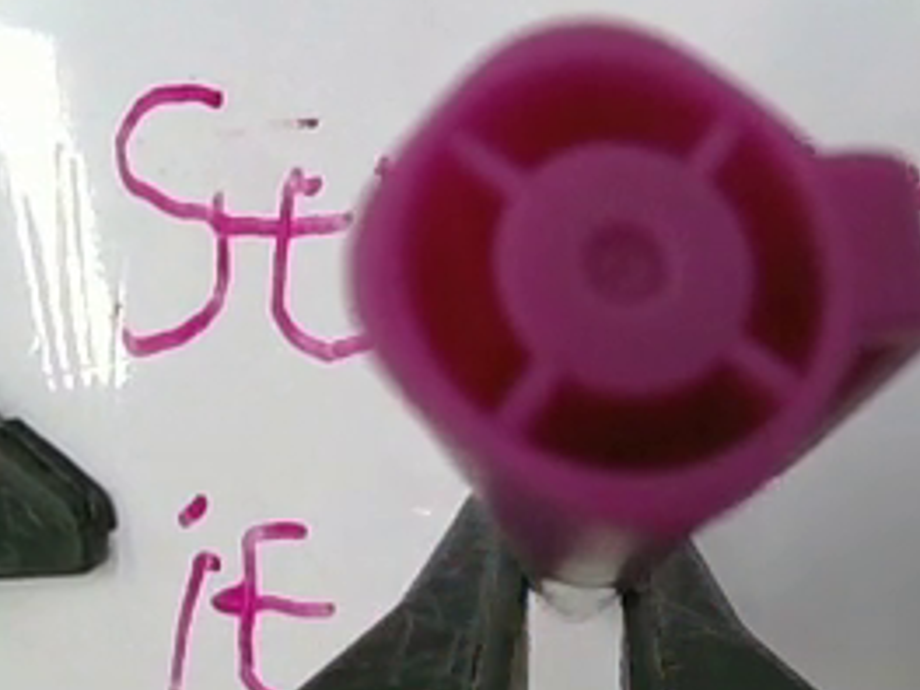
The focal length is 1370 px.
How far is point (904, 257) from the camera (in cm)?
6.0
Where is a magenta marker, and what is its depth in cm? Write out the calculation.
Position in the image: (624, 288)
Edges: (495, 57), (790, 462)
Apparent size = √((790 − 495)² + (462 − 57)²) = 501 px
True size ≈ 2.1 cm
Distance from the camera = focal length × true size / apparent size = 1370 × 2.1 / 501 = 5.7 cm
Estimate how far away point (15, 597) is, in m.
0.225
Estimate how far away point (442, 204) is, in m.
0.058
